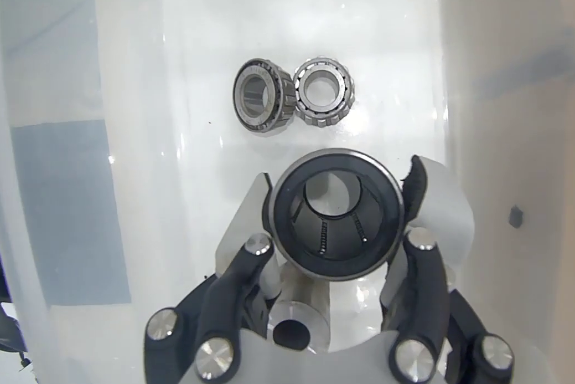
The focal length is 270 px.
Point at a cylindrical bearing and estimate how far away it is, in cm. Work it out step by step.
Location: (263, 91)
Edges: (264, 59), (264, 132)
Span in pixels = 132 - 59 = 73 px
Real span: about 3.7 cm
Distance from the camera = focal length * real span / span in pixels = 270 * 3.7 / 73 = 13.7 cm
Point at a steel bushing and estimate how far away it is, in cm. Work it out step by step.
Location: (322, 113)
Edges: (295, 94), (354, 89)
Span in pixels = sqrt((354 - 295)^2 + (94 - 89)^2) = 59 px
Real span: about 3.2 cm
Distance from the camera = focal length * real span / span in pixels = 270 * 3.2 / 59 = 14.6 cm
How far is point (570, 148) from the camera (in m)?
0.08
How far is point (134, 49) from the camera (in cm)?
15.8
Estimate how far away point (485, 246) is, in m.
0.14
